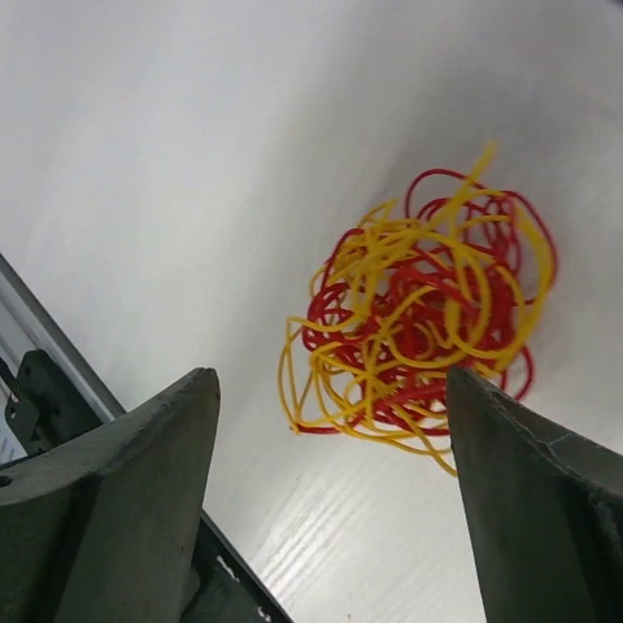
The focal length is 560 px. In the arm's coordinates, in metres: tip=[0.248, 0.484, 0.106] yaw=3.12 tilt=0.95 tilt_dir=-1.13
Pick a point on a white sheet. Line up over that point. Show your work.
White sheet: pixel (186, 135)
Where the gripper would land: (416, 350)
Gap right in the image: about -0.144 m
Gap up in the image: about 0.100 m
Image right, in the arm's axes = (cos(yaw), sin(yaw)) = (cos(3.12), sin(3.12)) = (-1.000, 0.022)
Image up, in the arm's axes = (-sin(yaw), cos(yaw)) = (-0.022, -1.000)
Move = gap right * image right + gap up * image up = -0.144 * (-1.000, 0.022) + 0.100 * (-0.022, -1.000) = (0.142, -0.103) m
Target = tip + move = (0.248, 0.484) + (0.142, -0.103) = (0.390, 0.381) m
Distance to move = sqrt(0.142^2 + (-0.103)^2) = 0.175 m
Lined up to begin with (within 0.02 m)? 0.175 >= 0.02, so no
